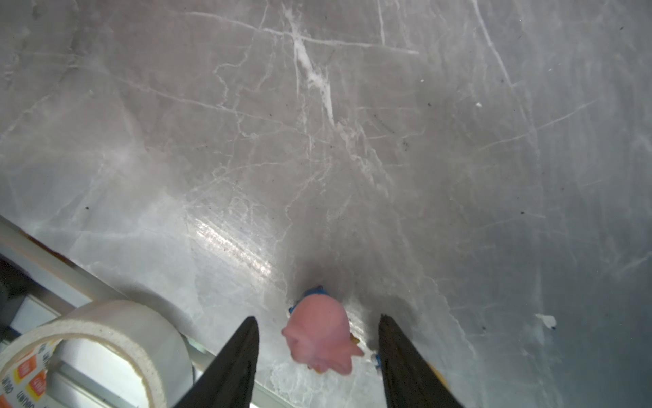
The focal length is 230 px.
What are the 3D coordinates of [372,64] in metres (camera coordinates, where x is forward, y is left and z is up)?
(0.134, -0.031, 0.074)

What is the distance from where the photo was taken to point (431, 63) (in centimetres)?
13.5

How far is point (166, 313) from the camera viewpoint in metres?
0.14

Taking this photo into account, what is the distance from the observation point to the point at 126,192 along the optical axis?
13.4 centimetres

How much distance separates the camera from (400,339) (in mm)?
78

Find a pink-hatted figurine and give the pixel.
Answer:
(320, 335)

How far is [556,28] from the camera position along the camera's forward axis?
135 millimetres

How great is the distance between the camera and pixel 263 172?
0.14 m

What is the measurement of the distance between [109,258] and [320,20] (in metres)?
0.18

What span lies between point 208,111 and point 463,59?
0.15 metres

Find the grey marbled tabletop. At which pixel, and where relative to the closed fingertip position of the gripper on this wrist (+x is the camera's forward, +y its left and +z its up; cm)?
[352,141], offset (4.0, -1.9, 8.2)

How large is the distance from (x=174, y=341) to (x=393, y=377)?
0.395 feet

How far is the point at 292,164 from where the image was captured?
0.442 ft

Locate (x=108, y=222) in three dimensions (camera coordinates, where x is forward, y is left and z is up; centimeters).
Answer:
(13.4, 12.4, -1.3)

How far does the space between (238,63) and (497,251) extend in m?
0.19

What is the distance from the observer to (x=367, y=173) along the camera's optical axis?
0.14 meters
